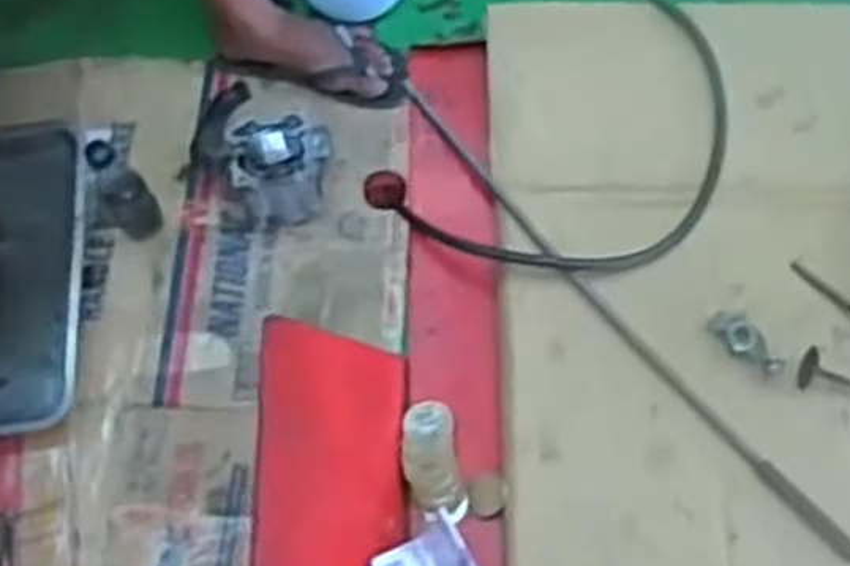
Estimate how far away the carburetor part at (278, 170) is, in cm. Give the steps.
Opposite edges: (285, 115), (285, 227)
Physical size: about 14.0 cm
Size in the image = 227 - 115 = 112 px
Focal length: about 1150 px
Distance = focal length * physical size / size in the image = 1150 * 14.0 / 112 = 143.8 cm
